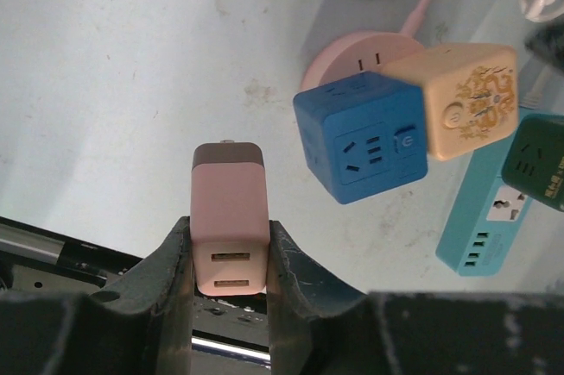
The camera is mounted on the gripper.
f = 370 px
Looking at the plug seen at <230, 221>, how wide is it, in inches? 1.0 in
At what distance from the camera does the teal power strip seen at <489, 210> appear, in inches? 12.6 in
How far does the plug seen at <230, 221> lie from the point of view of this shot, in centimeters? 11.8 cm
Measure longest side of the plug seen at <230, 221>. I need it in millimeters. 55 mm
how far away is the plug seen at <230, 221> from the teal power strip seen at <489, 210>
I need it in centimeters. 30.1 cm
